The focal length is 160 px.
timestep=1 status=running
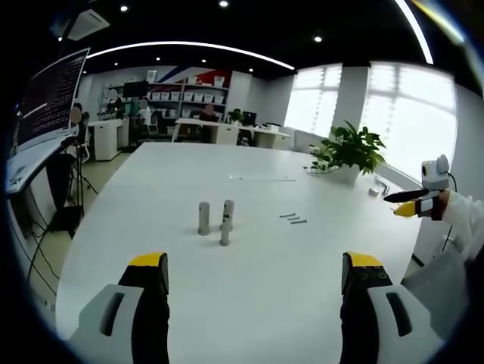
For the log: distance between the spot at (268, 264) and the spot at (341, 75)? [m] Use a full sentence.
A string stretched from the spot at (268, 264) to the spot at (341, 75) would measure 3.6 m.
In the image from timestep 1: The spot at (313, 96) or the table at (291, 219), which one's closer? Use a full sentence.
In the depth comparison of the table at (291, 219) and the spot at (313, 96), the closer one is the table at (291, 219).
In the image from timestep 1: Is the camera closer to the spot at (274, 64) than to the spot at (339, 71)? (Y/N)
N.
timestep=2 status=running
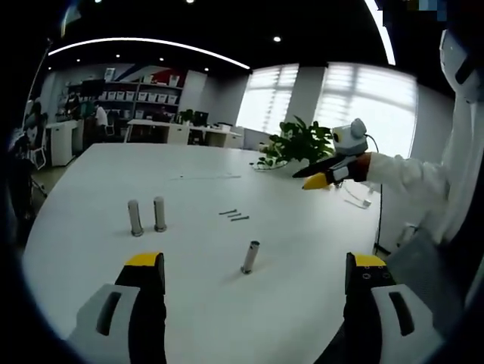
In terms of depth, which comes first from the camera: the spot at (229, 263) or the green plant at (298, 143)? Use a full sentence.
Measured from the camera, the closer of the spot at (229, 263) and the green plant at (298, 143) is the spot at (229, 263).
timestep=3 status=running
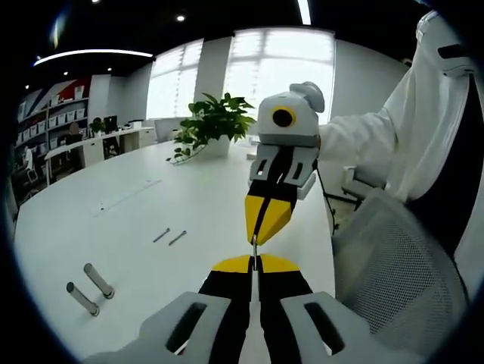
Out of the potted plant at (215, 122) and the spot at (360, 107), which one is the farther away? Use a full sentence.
Comparing the spot at (360, 107) and the potted plant at (215, 122), the more distant object is the spot at (360, 107).
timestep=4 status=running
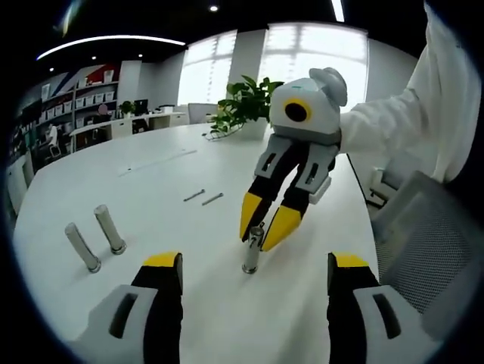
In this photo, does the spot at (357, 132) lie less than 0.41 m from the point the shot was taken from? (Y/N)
Y.
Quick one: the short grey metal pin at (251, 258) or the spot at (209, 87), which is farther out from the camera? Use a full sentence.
Comparing the spot at (209, 87) with the short grey metal pin at (251, 258), the object at greater depth is the spot at (209, 87).
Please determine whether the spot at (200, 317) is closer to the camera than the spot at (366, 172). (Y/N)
Y.
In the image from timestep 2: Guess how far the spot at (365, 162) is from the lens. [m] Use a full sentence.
The camera's distance to the spot at (365, 162) comes out to 0.3 m.
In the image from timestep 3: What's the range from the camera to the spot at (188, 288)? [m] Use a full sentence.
The camera sees the spot at (188, 288) at a depth of 0.2 m.
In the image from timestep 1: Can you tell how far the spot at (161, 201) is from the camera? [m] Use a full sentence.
Along the camera's viewing axis, the spot at (161, 201) is 0.4 m out.
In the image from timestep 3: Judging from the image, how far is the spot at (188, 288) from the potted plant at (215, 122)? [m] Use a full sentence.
A string stretched from the spot at (188, 288) to the potted plant at (215, 122) would measure 0.7 m.
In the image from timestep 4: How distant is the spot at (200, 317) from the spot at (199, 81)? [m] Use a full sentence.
A straight line from the spot at (199, 81) to the spot at (200, 317) would be 4.1 m long.
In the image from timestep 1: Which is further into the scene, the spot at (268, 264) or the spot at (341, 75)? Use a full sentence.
Given the spot at (268, 264) and the spot at (341, 75), the farther one from the lens is the spot at (341, 75).
